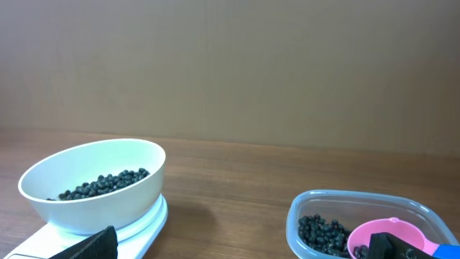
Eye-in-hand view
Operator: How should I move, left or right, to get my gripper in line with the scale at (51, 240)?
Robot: Easy: left.
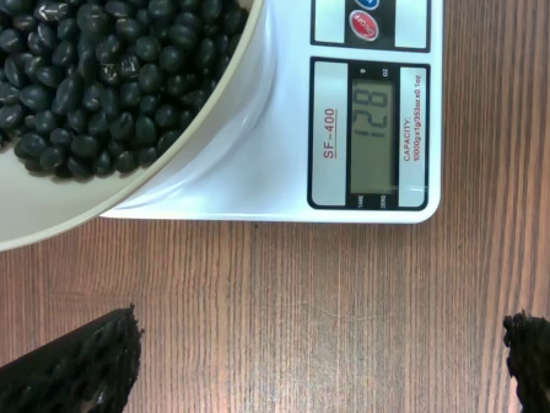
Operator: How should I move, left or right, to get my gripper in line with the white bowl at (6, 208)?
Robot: Easy: left.
